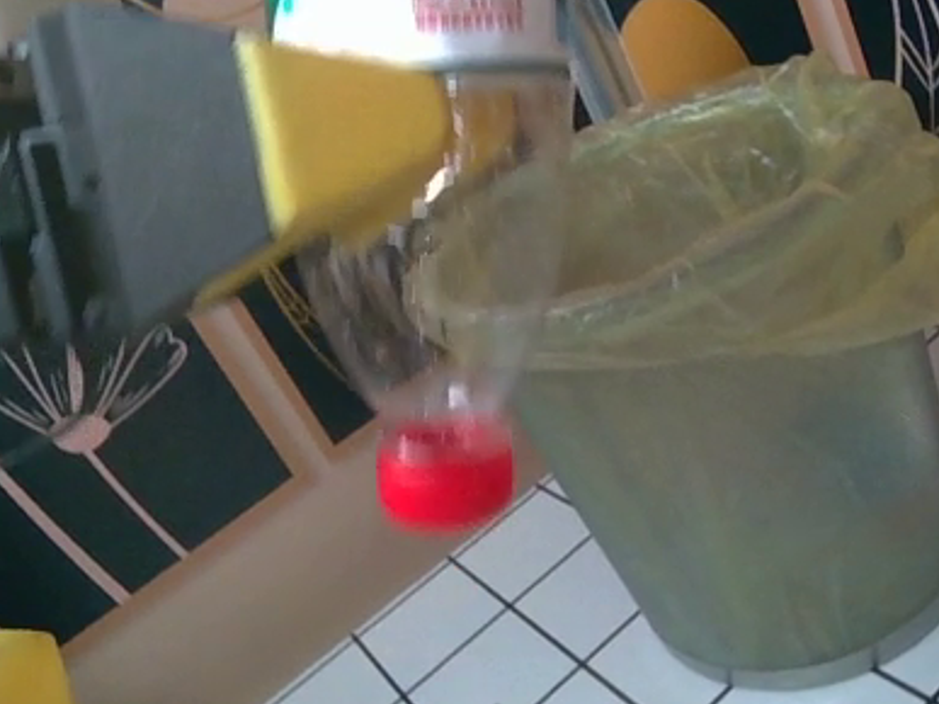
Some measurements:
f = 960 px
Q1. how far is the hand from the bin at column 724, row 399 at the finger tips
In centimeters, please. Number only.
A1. 36

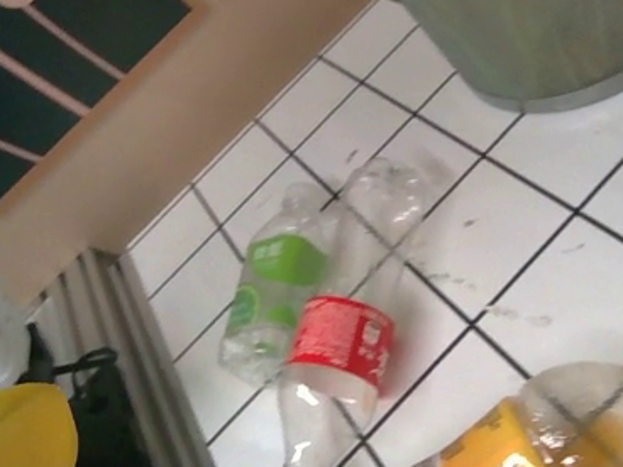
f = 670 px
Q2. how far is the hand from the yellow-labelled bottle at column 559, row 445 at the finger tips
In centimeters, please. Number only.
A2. 24

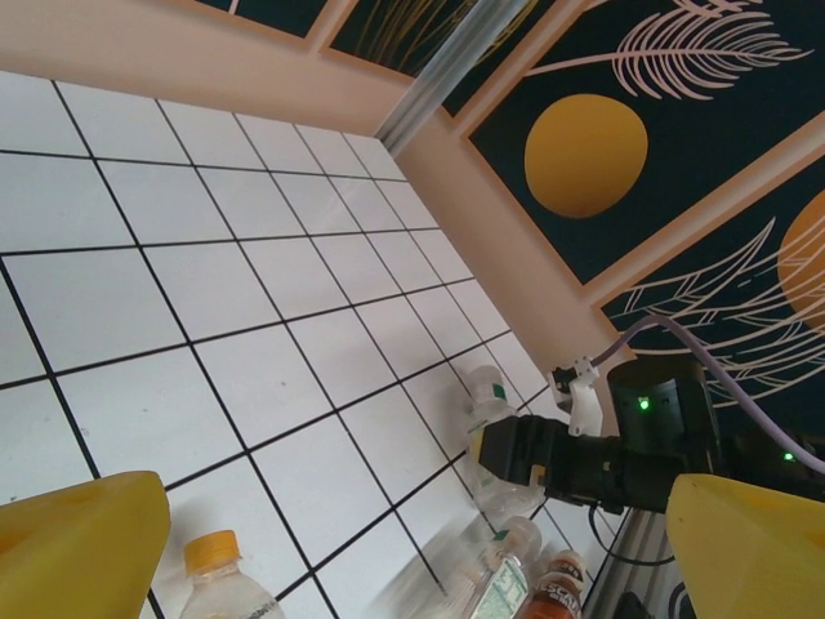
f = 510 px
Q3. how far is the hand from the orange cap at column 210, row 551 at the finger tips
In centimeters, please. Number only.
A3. 25

